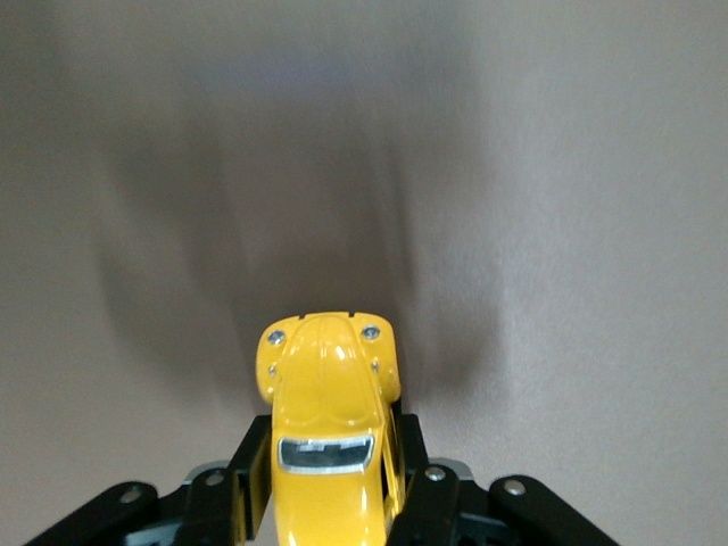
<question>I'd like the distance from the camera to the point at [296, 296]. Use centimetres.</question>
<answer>The camera is 15.5 cm from the point at [296, 296].</answer>
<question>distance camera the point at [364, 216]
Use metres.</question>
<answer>It's 0.149 m away.</answer>
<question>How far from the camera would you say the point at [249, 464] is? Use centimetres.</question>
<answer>The depth is 12.5 cm.</answer>
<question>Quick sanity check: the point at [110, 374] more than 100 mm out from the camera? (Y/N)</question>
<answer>Y.</answer>
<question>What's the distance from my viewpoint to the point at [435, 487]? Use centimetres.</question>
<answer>Roughly 11.0 cm from the viewpoint.</answer>
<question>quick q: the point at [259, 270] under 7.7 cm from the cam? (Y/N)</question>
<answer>N.</answer>
